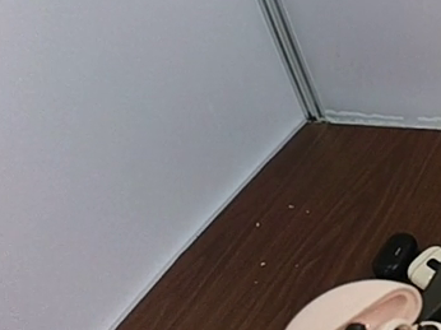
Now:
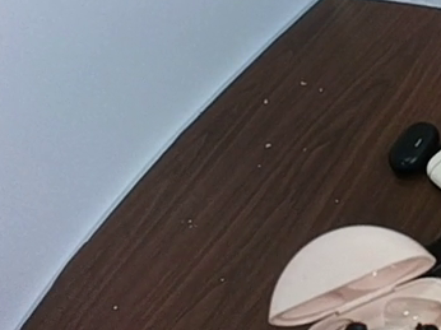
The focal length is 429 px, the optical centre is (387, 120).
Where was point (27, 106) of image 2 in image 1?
[37, 224]
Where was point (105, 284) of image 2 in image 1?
out of view
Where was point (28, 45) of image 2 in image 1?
[38, 168]
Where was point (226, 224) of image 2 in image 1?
out of view
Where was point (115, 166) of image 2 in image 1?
[119, 284]
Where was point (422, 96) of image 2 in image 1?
[400, 209]
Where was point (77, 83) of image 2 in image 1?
[83, 206]
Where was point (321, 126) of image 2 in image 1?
[311, 244]
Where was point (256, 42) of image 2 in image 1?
[245, 170]
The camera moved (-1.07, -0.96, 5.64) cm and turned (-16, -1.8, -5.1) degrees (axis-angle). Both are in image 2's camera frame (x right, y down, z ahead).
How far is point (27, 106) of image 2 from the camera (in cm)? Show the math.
Match in image 1: (37, 224)
Lens distortion: too large to triangulate
Estimated depth ≈ 40.0 cm
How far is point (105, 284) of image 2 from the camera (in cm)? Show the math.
Match in image 1: out of view, so can't triangulate
Estimated depth ≈ 42.5 cm
